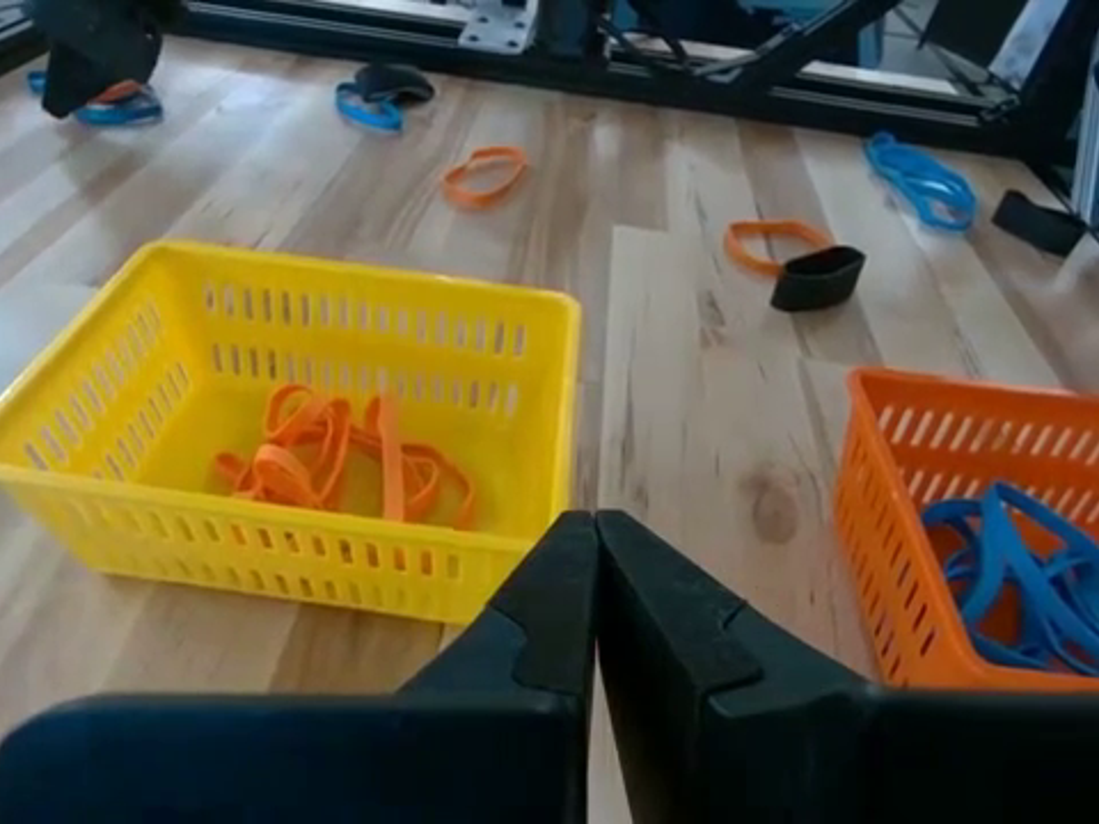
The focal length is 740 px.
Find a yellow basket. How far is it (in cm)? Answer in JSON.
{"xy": [214, 323], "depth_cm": 26.9}
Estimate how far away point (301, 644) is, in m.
0.213
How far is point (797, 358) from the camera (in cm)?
34.4
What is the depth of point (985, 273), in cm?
42.3
